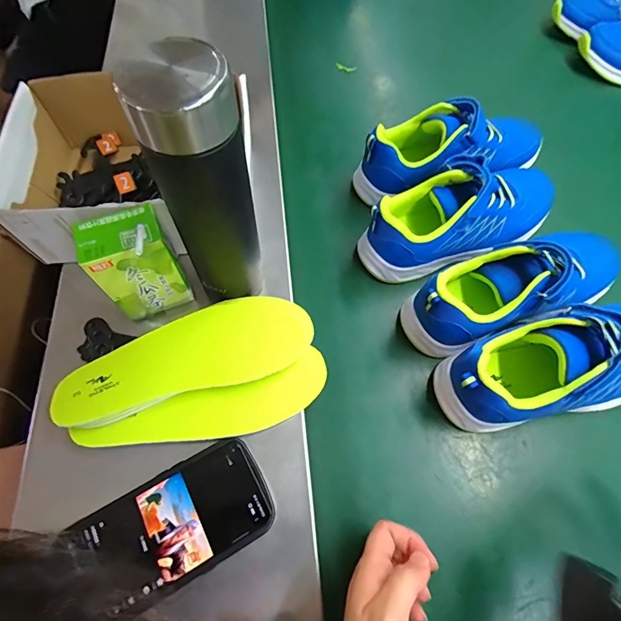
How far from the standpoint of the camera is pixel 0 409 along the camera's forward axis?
2.166ft

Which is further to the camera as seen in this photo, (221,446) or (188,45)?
(221,446)

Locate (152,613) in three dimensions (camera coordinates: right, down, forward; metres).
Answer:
(-0.114, 0.219, 0.277)

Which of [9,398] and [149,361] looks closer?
[149,361]

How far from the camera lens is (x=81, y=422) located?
0.315m

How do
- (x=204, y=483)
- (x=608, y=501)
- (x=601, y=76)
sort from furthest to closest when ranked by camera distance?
(x=601, y=76)
(x=608, y=501)
(x=204, y=483)

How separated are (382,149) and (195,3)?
556 mm

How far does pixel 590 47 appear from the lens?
56.8 cm

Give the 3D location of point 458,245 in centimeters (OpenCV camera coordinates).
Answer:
(15.9, -7.0, 41.1)

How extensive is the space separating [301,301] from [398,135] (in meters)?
0.228

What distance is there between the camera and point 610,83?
0.579 meters

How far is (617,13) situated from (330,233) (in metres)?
0.581

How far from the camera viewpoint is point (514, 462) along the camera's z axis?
0.357m

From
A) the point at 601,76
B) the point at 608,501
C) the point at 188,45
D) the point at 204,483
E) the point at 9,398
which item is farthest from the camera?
the point at 9,398

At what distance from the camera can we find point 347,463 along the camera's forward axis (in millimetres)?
346

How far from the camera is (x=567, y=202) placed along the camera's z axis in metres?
0.540

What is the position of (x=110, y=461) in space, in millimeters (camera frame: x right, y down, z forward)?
(-173, 131, 331)

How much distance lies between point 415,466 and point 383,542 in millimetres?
85

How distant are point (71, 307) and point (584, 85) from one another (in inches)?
31.72

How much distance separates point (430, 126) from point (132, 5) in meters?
0.557

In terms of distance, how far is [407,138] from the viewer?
18.45 inches

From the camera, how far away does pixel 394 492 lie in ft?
1.124

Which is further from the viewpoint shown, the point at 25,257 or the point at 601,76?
the point at 25,257
